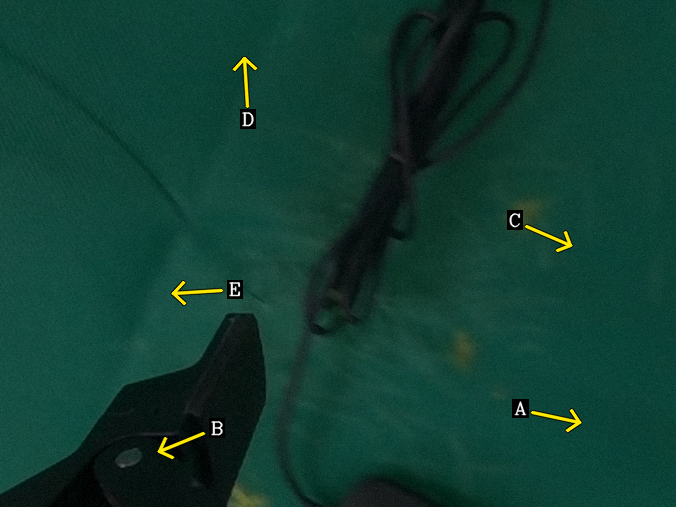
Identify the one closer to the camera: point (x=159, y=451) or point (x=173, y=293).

point (x=159, y=451)

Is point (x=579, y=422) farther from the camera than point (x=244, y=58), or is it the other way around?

point (x=579, y=422)

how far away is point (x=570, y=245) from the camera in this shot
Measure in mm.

roughly 283 millimetres

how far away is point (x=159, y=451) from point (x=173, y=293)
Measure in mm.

roughly 152 millimetres

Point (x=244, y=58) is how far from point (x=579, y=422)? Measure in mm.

roughly 200 millimetres

